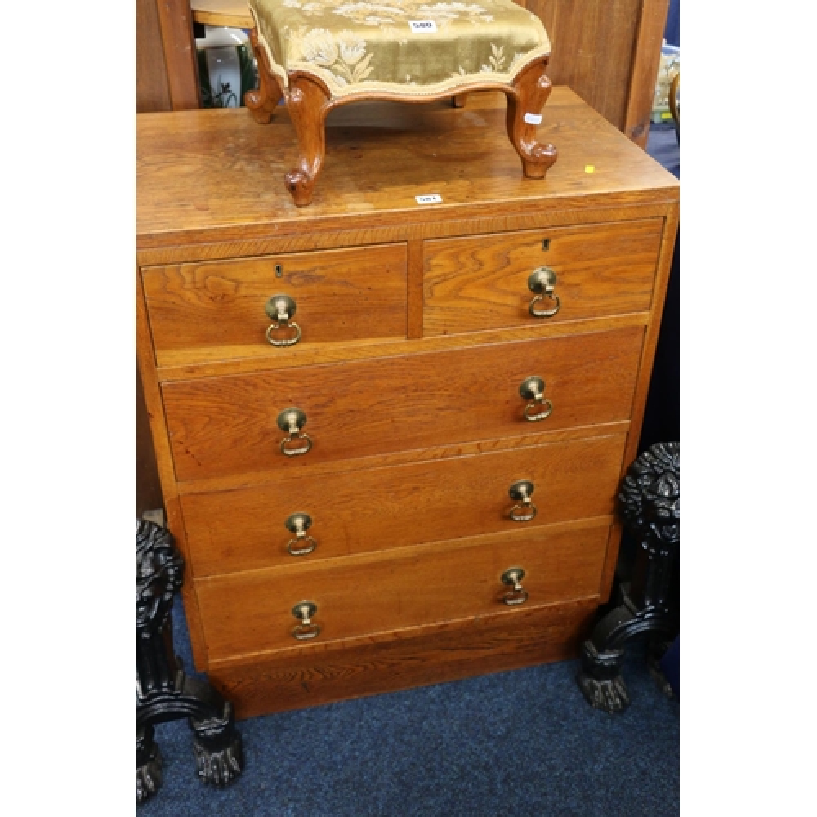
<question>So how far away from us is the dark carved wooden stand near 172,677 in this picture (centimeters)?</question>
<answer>roughly 229.2 cm</answer>
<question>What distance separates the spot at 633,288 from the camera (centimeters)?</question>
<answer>roughly 211.2 cm</answer>
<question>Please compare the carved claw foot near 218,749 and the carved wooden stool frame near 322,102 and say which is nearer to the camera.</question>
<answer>the carved wooden stool frame</answer>
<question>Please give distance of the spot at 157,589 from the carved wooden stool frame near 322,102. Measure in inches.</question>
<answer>roughly 30.4 in</answer>
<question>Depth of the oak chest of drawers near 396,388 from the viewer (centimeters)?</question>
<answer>roughly 210.4 cm</answer>
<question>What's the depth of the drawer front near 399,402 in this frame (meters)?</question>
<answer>roughly 2.120 m</answer>
